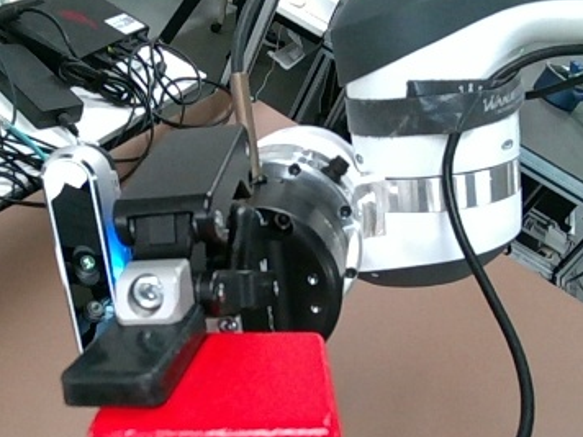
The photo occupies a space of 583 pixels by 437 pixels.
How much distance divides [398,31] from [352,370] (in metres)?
0.612

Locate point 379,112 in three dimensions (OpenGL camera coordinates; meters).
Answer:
(0.045, 0.055, -0.337)

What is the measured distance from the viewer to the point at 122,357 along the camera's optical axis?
13.6 cm

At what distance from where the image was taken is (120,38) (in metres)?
1.190

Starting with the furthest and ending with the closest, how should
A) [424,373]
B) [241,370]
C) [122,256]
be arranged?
[424,373] → [122,256] → [241,370]

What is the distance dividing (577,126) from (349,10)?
7.121ft

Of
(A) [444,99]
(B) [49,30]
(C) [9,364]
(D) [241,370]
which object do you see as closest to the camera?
(D) [241,370]

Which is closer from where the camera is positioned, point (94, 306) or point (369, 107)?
point (94, 306)

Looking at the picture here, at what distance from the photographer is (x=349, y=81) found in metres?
0.347

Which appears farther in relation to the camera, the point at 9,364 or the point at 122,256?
the point at 9,364

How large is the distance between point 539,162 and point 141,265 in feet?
6.302

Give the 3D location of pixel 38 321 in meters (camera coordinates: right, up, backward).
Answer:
(-0.289, -0.118, -0.706)

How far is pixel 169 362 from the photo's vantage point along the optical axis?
0.442ft

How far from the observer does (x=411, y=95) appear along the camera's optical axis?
0.326m

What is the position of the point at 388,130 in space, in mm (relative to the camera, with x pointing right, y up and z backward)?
(51, 46, -337)

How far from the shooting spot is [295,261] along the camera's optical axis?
0.274 metres

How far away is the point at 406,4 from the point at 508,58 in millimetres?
57

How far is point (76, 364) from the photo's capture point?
13.4 centimetres

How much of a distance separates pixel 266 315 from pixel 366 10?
0.569 ft

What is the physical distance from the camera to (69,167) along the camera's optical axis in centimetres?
17.3

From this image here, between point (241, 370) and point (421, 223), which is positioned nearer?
point (241, 370)

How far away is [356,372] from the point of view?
85.5 centimetres

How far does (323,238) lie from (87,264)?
0.120 m
